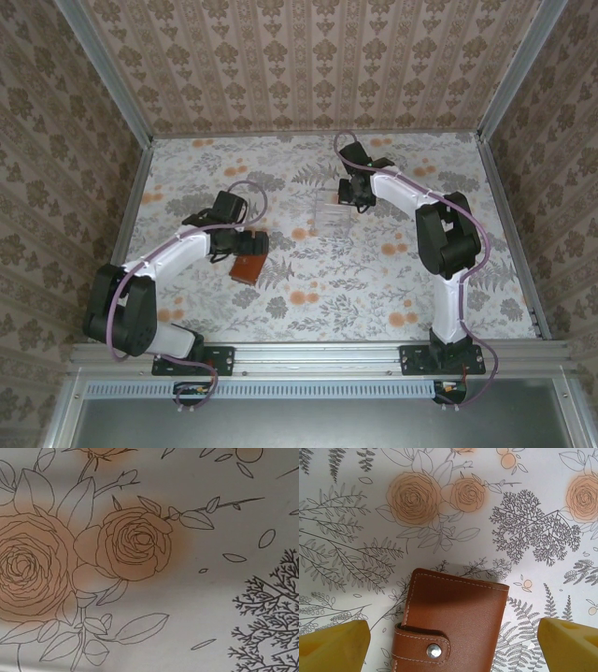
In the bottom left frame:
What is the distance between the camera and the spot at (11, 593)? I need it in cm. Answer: 13.6 centimeters
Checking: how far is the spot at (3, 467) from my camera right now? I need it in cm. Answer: 13.5 centimeters
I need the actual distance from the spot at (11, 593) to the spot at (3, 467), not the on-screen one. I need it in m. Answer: 0.046 meters
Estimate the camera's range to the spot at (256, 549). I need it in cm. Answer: 13.7 centimeters
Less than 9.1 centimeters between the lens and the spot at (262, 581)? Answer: no
